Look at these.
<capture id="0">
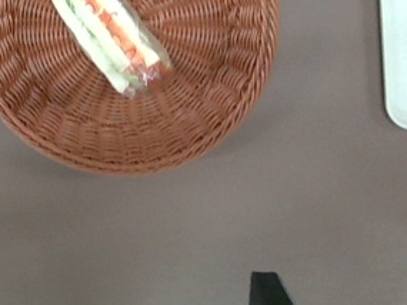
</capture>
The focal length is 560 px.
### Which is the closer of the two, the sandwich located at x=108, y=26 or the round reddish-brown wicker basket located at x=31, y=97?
The sandwich is nearer.

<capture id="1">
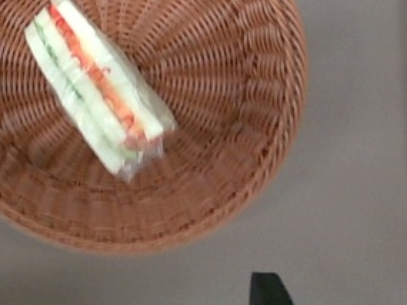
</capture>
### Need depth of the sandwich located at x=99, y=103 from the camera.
0.372 m, roughly.

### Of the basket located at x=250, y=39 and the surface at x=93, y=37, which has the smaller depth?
The surface at x=93, y=37.

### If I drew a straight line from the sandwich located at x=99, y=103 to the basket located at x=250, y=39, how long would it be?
roughly 0.149 m

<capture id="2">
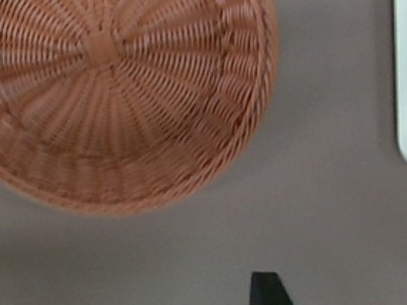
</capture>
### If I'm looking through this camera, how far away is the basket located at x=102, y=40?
Its depth is about 0.482 m.

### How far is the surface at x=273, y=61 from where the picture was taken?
0.463 m, roughly.

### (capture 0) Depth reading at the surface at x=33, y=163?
It's roughly 0.600 m from the lens.

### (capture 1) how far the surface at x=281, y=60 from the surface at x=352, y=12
The distance is about 0.092 m.

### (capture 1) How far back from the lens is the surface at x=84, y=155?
0.477 m or so.

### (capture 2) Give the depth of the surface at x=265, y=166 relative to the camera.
0.561 m, roughly.

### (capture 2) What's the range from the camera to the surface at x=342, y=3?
Its depth is about 0.506 m.

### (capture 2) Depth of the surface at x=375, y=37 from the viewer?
Estimated at 0.522 m.

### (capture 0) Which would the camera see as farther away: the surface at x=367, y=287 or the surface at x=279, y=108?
The surface at x=367, y=287 is further away.

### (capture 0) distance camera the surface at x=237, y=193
Looks like 0.641 m.

